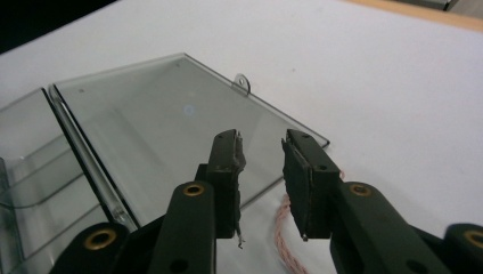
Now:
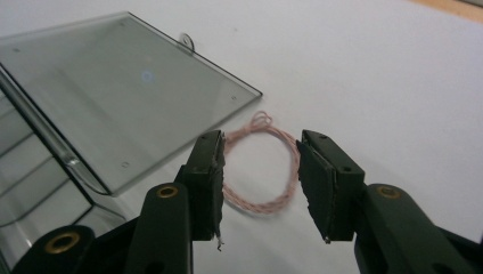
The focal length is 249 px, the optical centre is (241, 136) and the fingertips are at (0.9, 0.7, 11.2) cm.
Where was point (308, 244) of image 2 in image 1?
out of view
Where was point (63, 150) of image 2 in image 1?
[112, 200]
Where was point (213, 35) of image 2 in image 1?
[270, 76]
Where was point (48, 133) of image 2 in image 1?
[98, 176]
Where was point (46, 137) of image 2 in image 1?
[95, 181]
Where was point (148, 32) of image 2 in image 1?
[203, 73]
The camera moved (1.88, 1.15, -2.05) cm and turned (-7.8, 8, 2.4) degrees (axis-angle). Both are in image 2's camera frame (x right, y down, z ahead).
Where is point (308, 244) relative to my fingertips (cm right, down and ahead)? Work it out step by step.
Match in image 1: out of view, so can't triangulate
Depth by eye ≈ 13.9 cm
Right of the camera = (x - centre x) × depth / focal length = (308 - 241) × 13.9 / 249 = 3.7 cm
Down from the camera = (y - centre y) × depth / focal length = (244 - 136) × 13.9 / 249 = 6.0 cm
Offset = (right, down, depth) - fingertips = (3.7, 6.0, 13.9) - (0.9, 0.7, 11.2) = (2.8, 5.3, 2.7) cm
Between the fingers? no
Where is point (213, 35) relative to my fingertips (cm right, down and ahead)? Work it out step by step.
Match in image 1: (270, 76)
Lens distortion: small
Corrected for the turn = (270, 76) rotated by (7.8, -8, -2.4) degrees = (232, 39)
Disparity in x = 232 - 213 = 19 px
Pixels from centre = 232 - 241 = -9 px
Depth = (focal length × move right - pixels from centre × move ahead) / disparity = (249 × 1.88 - (-9) × (-2.05)) / 19 = (468.12 - 18.45) / 19 = 449.67 / 19 = 23.7 cm
Right of the camera = (x - centre x) × depth / focal length = (213 - 241) × 23.7 / 249 = -2.7 cm
Down from the camera = (y - centre y) × depth / focal length = (35 - 136) × 23.7 / 249 = -9.6 cm
Offset = (right, down, depth) - fingertips = (-2.7, -9.6, 23.7) - (0.9, 0.7, 11.2) = (-3.6, -10.3, 12.5) cm
Between the fingers? no
